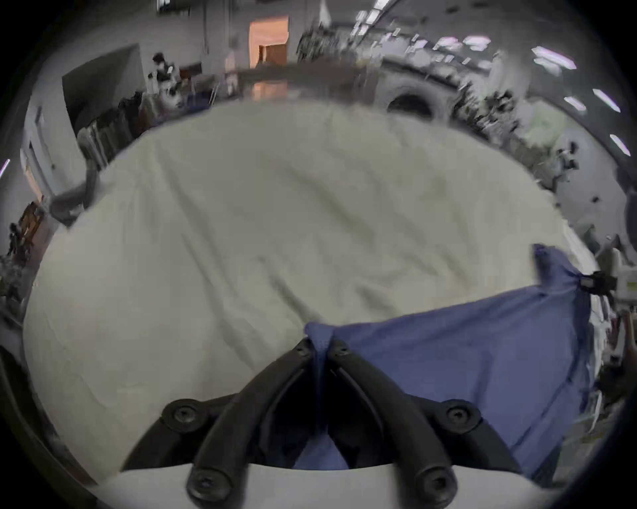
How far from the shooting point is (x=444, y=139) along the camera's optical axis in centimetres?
46.5

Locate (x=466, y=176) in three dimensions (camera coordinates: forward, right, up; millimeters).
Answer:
(326, 343, 184)

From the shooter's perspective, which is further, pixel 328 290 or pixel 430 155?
pixel 430 155

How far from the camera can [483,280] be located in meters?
0.182

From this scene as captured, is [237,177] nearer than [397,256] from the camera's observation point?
No

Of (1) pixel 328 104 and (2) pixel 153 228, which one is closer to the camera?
(2) pixel 153 228

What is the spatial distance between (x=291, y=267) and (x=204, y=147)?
0.342 meters

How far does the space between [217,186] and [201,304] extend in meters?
0.170

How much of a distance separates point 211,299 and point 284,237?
9.4 centimetres

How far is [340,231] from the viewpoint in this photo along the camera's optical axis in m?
0.202

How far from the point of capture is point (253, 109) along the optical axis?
0.482 m

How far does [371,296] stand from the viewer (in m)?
0.165

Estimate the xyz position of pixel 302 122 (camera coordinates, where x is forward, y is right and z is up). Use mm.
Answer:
(394, -40, 330)

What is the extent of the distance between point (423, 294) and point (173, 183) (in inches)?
15.08

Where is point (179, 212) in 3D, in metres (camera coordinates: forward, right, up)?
(0.201, -0.183, 0.056)

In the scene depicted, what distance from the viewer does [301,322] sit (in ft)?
0.484

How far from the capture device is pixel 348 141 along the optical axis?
33.8 centimetres

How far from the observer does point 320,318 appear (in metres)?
0.151

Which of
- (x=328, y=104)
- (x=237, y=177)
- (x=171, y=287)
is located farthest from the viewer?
(x=328, y=104)

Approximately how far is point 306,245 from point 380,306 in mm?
92

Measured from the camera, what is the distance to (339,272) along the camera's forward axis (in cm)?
17.6

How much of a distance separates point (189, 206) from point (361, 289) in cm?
23.5

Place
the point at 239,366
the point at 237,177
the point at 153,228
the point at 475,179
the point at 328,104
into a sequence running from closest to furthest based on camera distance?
the point at 239,366 < the point at 153,228 < the point at 237,177 < the point at 475,179 < the point at 328,104
